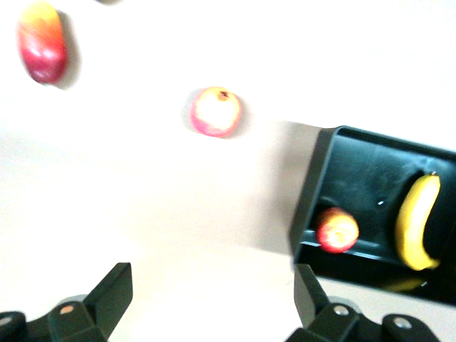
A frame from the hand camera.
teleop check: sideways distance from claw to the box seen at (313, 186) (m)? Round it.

That's 0.14 m right.

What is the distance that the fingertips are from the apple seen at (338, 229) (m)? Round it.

0.35 m away.

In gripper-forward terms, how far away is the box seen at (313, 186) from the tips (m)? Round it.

Something like 0.27 m.

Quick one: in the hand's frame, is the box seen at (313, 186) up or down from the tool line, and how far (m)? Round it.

That's 0.02 m up, gripper frame.

